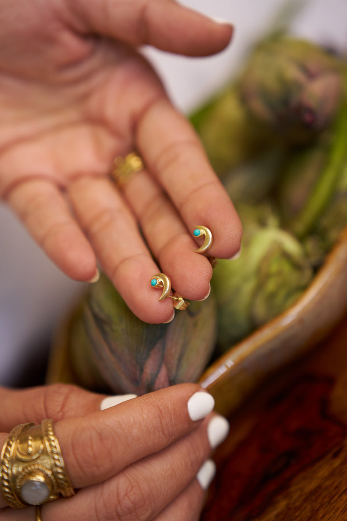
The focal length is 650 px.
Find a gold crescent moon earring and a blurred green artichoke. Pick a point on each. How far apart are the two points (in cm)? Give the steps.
Gold crescent moon earring: at (205, 242), depth: about 28.3 cm
Blurred green artichoke: at (139, 344), depth: about 28.1 cm
Gap across the image: about 5.3 cm
Depth gap = 28.3 - 28.1 = 0.2 cm
Distance = sqrt(gap across the image^2 + depth gap^2) = sqrt(5.3^2 + 0.2^2) = 5.3 cm
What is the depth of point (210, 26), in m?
0.329
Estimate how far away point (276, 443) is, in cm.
30.9
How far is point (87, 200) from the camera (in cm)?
35.5
